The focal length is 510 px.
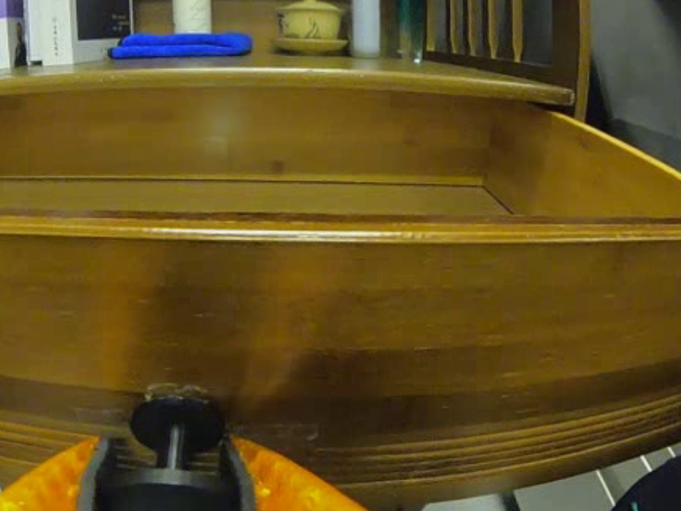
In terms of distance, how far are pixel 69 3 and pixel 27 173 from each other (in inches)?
7.61

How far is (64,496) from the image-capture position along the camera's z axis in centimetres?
9.6

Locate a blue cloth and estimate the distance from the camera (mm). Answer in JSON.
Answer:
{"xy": [183, 45], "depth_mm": 453}

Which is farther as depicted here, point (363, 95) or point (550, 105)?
point (363, 95)

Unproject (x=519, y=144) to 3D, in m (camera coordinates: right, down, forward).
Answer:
(0.153, -0.098, 0.393)

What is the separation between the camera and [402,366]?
14.5cm

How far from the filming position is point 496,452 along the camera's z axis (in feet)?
0.588

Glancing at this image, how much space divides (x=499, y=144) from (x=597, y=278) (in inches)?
12.47

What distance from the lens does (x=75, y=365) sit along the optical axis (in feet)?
0.423

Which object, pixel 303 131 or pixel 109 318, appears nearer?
pixel 109 318

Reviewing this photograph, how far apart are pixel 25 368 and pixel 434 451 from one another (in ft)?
0.463

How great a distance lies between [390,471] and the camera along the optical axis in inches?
6.79

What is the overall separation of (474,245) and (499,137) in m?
0.342

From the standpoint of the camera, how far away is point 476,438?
171 mm

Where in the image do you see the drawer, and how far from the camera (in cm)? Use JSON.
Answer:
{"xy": [232, 320], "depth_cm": 12.8}

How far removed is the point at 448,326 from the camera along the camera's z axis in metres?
0.140

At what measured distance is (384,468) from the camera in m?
0.171

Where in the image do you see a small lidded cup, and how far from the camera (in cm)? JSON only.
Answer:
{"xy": [312, 21], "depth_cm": 49.2}

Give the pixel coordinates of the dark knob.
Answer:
(172,463)

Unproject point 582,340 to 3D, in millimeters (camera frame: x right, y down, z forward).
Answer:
(84, 32, 156)

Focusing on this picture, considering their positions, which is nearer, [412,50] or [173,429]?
[173,429]
